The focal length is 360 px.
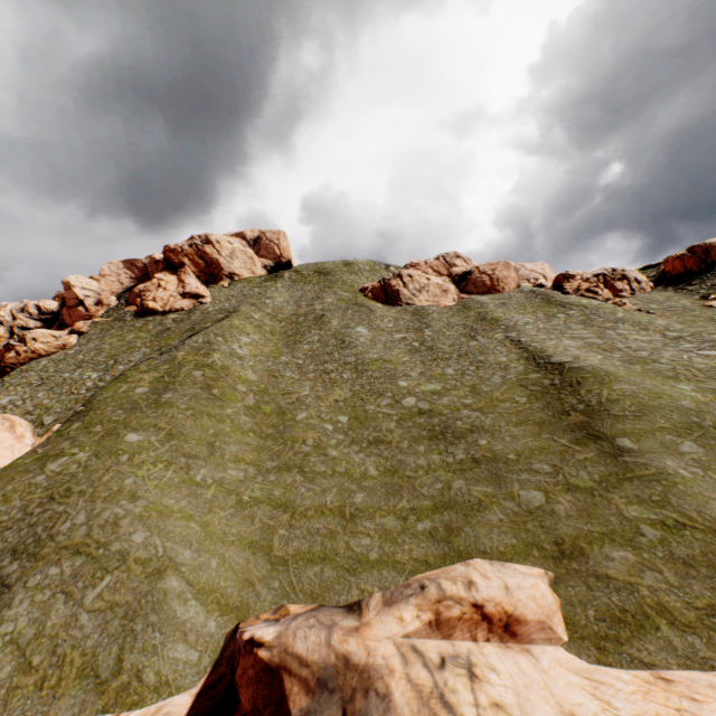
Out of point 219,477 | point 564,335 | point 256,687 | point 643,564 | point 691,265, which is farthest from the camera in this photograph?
point 691,265

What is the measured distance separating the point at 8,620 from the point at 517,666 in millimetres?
17353

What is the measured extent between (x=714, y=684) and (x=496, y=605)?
18.2 ft

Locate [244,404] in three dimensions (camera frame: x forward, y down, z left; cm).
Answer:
(3006, 390, 954)

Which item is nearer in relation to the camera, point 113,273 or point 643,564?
point 643,564

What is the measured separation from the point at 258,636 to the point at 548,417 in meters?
20.8

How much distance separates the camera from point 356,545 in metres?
17.3

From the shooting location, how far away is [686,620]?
451 inches

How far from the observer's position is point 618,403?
22672mm

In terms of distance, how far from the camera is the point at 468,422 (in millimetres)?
25438

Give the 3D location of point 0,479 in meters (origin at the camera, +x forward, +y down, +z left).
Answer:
(21.14, 7.17, 21.11)

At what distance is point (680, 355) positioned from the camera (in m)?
29.2

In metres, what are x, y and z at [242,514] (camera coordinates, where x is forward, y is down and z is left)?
(19.16, 8.35, 6.20)

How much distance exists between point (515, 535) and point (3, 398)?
55170 millimetres

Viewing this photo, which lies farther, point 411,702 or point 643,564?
point 643,564

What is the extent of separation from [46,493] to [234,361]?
1851cm

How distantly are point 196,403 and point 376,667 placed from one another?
932 inches

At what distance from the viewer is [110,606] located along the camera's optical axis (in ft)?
43.7

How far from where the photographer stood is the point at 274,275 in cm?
7381

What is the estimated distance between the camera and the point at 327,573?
15922 mm

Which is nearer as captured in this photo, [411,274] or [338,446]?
[338,446]

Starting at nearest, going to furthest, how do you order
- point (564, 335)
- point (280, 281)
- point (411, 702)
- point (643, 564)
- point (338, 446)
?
1. point (411, 702)
2. point (643, 564)
3. point (338, 446)
4. point (564, 335)
5. point (280, 281)

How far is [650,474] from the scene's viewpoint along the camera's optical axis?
17250 mm
